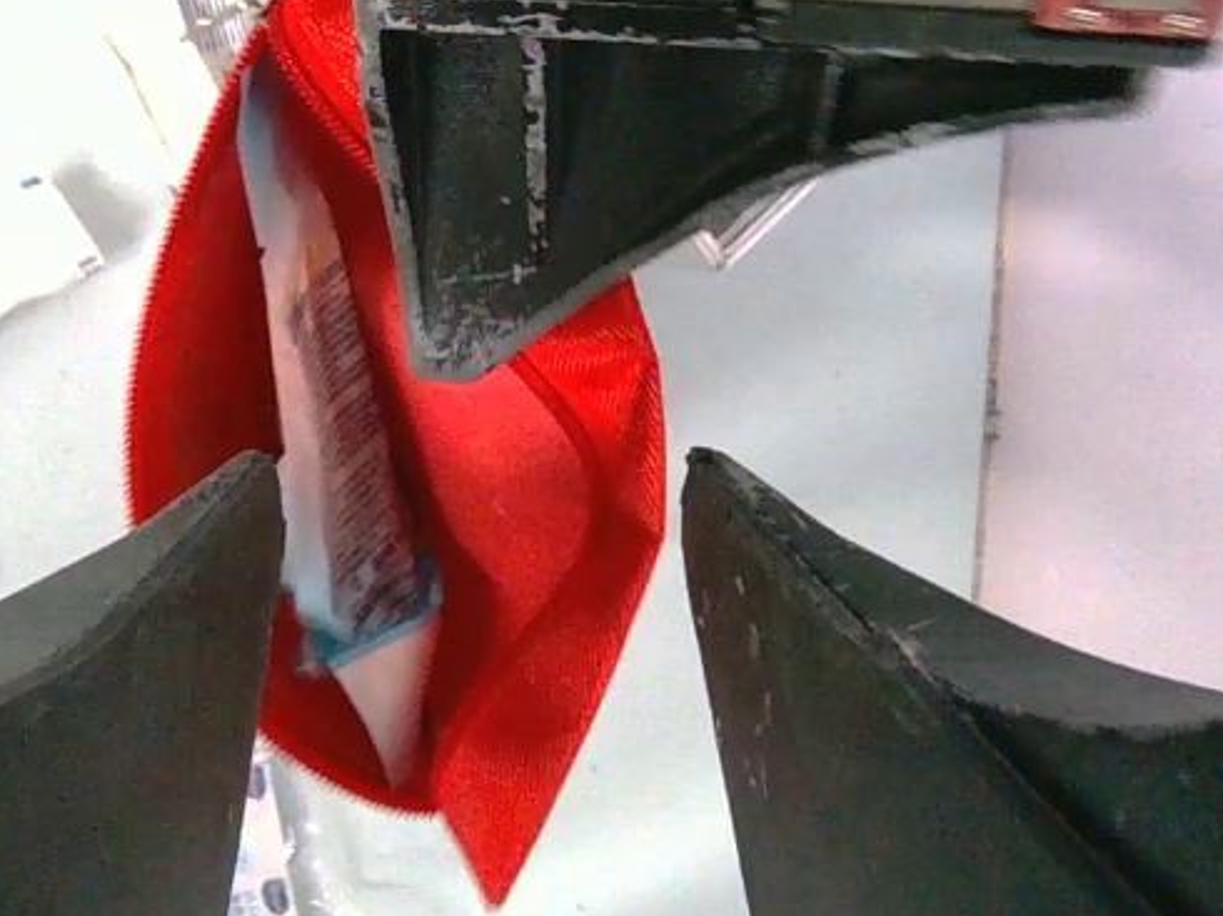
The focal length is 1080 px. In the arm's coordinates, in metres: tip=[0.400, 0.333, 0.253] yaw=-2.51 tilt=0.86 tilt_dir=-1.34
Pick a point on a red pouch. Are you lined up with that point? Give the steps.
Red pouch: pixel (532, 450)
Going straight down, the gripper lands at: (348, 406)
Gap right in the picture ≈ 0.031 m
Gap up in the picture ≈ -0.008 m
Picture right, in the arm's axes = (cos(yaw), sin(yaw)) = (cos(-2.51), sin(-2.51)) = (-0.807, -0.590)
Picture up, in the arm's axes = (-sin(yaw), cos(yaw)) = (0.590, -0.807)
Move = gap right · picture right + gap up · picture up = 0.031 · (-0.807, -0.590) + (-0.008) · (0.590, -0.807) = (-0.030, -0.012) m
Goal = tip + move = (0.400, 0.333) + (-0.030, -0.012) = (0.370, 0.321) m
Distance to move = √((-0.030)² + (-0.012)²) = 0.032 m
Lined up (within 0.02 m)? 0.032 ≥ 0.02, so no
